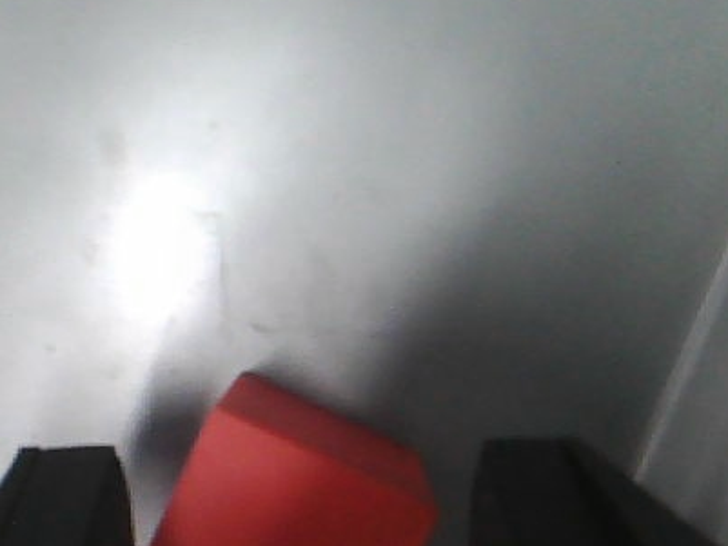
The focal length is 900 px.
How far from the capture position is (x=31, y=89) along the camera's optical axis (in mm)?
167

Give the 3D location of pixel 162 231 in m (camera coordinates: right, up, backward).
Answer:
(-0.038, 0.008, -0.168)

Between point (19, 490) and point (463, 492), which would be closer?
point (19, 490)

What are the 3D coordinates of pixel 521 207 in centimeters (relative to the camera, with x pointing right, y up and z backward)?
(2.9, 1.2, -16.8)

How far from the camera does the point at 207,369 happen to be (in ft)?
0.552

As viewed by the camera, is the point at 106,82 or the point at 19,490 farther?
the point at 106,82

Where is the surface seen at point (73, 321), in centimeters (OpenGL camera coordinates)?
(-5.5, -0.9, -16.8)

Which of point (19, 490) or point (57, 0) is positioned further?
point (57, 0)

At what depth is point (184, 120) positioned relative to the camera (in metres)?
0.167

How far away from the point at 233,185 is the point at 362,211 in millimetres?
25

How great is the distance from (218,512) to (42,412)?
0.185 ft

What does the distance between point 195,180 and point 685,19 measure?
0.093 meters

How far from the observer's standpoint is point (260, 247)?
16.8cm

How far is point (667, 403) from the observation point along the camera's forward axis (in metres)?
0.169

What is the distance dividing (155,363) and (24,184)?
4.3cm

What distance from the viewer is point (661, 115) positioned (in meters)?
0.168

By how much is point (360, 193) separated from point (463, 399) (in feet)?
0.140

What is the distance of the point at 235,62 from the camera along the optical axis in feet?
0.547

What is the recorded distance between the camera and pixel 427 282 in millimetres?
168

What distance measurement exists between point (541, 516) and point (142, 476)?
9.2 cm

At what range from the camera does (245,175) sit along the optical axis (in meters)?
0.167
